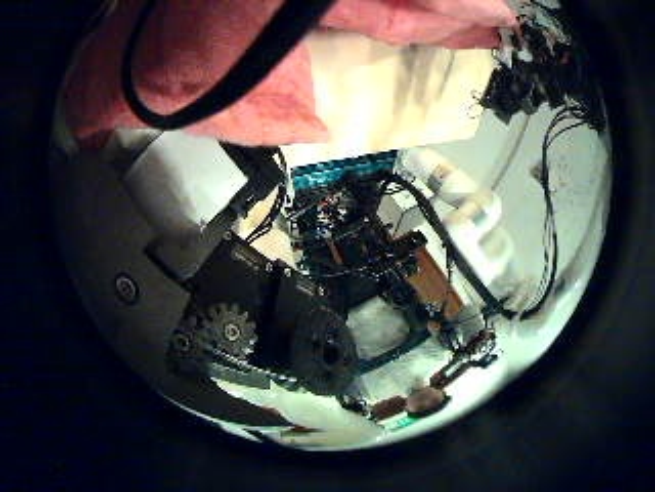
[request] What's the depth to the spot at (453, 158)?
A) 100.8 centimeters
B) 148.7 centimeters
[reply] A
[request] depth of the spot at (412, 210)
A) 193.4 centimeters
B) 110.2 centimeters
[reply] B
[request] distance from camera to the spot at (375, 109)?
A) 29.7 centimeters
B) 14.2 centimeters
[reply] A
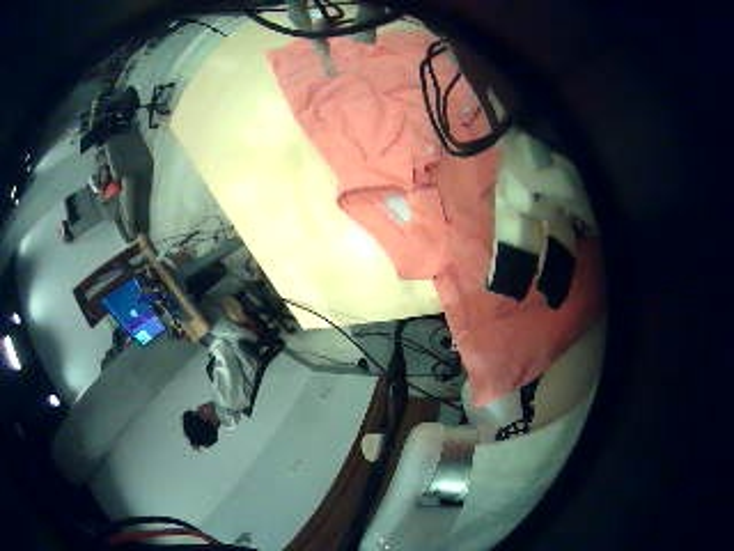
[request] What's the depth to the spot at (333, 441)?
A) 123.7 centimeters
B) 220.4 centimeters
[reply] A
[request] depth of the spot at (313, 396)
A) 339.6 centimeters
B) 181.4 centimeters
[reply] B
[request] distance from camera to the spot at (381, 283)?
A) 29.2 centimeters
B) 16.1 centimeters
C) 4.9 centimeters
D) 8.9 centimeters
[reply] A
